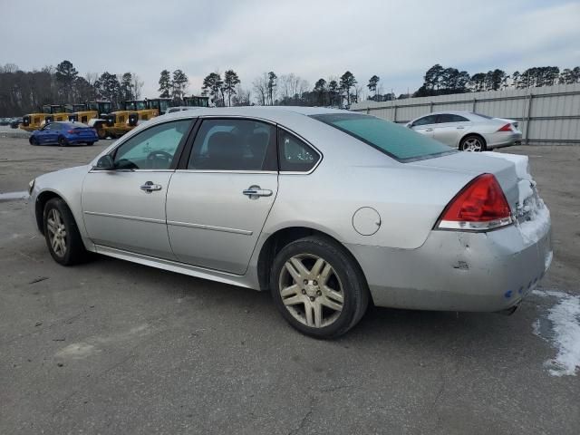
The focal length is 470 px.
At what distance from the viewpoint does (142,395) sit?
2484 millimetres

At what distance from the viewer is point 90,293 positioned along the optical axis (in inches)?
155

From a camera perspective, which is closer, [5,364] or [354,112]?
[5,364]

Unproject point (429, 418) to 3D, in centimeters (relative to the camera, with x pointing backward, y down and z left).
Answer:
(-228, 98, -68)

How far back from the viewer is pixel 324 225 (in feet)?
9.26

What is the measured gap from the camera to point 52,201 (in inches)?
181

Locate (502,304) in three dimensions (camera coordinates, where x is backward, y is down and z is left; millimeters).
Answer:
(-2566, 482, -1170)

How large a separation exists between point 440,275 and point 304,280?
0.88 m

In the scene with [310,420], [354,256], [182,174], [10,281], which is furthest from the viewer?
[10,281]

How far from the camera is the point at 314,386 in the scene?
255cm

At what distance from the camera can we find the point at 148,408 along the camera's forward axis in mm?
2375

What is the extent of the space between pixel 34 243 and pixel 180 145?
2987mm

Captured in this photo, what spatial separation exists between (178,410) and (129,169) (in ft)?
7.47

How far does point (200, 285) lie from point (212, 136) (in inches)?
53.1

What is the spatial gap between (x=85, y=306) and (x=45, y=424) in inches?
59.0

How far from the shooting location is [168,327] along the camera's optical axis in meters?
3.29

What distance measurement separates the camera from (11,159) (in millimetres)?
17141

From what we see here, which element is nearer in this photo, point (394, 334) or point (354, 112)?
point (394, 334)

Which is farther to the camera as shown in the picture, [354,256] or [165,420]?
[354,256]

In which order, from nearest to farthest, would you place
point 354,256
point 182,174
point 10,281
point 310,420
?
point 310,420 → point 354,256 → point 182,174 → point 10,281

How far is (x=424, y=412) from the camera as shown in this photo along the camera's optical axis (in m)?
2.32

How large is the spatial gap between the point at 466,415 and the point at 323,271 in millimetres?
1113

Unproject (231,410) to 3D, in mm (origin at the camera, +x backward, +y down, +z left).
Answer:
(-2357, 974, 296)
